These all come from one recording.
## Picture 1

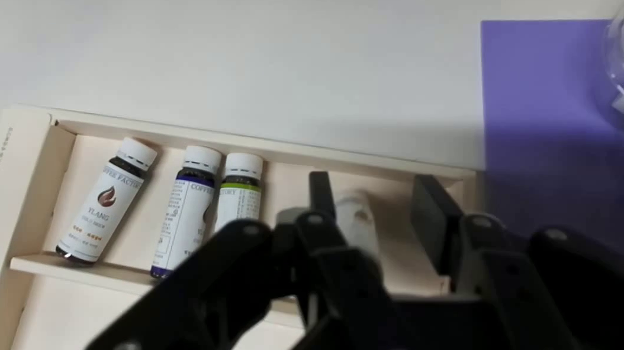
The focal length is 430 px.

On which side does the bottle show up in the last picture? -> Left.
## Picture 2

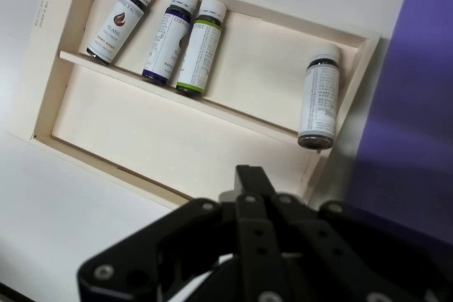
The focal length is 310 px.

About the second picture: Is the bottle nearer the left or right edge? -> Right.
